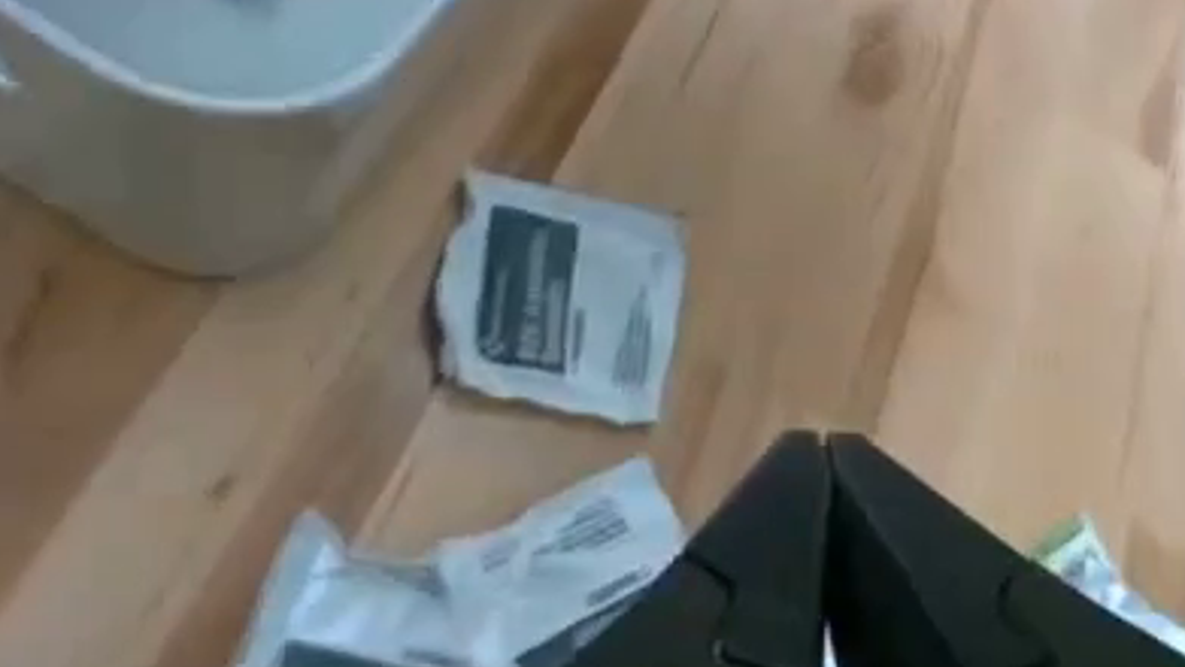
width across the white packet at 562,271: 5 centimetres
the white packet at 562,271 observed depth: 22 centimetres
